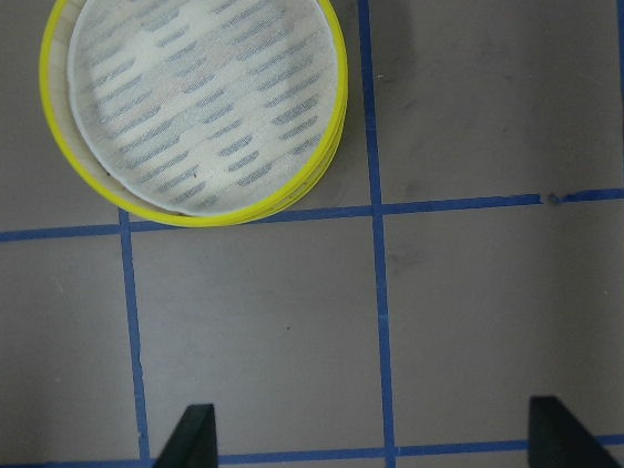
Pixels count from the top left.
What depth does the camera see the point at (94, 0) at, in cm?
38.7 cm
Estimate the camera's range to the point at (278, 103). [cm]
39.5 cm
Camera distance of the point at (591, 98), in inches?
18.1 in
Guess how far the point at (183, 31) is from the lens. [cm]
39.6 cm
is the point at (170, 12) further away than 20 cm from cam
yes
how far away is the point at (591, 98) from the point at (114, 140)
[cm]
41.9 cm
